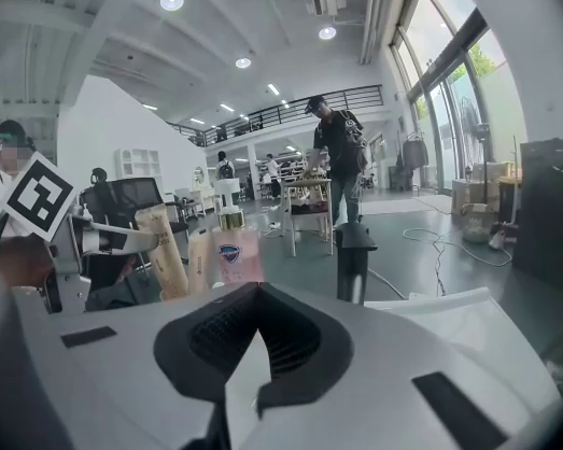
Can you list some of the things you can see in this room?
I can see bottles, tan tubes, office chairs, tables, a white shelf, cardboard boxes, tall windows and several people.
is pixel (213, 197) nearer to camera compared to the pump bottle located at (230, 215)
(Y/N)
N
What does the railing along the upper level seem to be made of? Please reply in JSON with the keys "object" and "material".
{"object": "railing", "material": "metal"}
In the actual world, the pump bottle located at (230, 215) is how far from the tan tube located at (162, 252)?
0.12 m
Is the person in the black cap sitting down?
No, they're standing.
